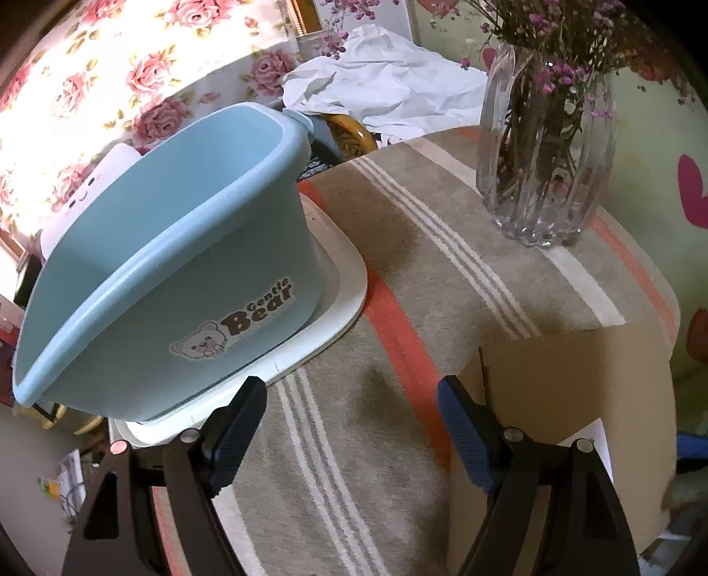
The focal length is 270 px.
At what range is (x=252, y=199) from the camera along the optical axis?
104 mm

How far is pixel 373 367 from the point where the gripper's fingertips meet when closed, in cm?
8.3

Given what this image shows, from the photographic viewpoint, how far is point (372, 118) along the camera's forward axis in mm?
529

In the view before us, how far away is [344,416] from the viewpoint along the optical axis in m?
0.195

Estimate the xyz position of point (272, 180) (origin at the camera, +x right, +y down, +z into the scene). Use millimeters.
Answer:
(-33, -55, 106)

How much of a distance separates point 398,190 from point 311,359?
227 mm

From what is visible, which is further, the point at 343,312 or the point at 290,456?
the point at 343,312

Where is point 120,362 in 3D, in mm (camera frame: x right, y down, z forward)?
(-149, 36, 128)

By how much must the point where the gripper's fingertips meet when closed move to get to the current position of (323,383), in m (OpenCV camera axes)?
(-0.020, 0.027, 0.081)

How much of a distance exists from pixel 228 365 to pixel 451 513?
206 mm

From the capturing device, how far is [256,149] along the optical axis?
23.2cm

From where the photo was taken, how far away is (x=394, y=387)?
198 millimetres

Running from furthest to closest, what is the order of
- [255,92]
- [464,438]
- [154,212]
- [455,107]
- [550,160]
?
1. [255,92]
2. [455,107]
3. [154,212]
4. [550,160]
5. [464,438]

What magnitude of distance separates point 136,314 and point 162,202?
235 millimetres

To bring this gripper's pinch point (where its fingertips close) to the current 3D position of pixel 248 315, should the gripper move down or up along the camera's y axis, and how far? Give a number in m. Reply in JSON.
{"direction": "up", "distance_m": 0.029}

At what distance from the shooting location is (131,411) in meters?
0.179

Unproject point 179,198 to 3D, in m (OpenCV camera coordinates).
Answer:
(-0.212, -0.136, 0.273)

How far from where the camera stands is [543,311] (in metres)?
0.197

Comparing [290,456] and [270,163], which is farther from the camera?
[290,456]

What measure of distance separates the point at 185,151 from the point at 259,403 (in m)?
0.300

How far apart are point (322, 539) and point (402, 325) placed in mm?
186

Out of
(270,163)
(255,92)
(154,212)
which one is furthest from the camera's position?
(255,92)

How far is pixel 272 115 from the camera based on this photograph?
15.1cm

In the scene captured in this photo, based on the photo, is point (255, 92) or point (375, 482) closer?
point (375, 482)

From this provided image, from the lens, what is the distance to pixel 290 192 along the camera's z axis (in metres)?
0.135

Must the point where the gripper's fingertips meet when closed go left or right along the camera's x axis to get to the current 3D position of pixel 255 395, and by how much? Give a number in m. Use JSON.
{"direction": "left", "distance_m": 0.038}

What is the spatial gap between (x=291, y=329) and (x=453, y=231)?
0.189 meters
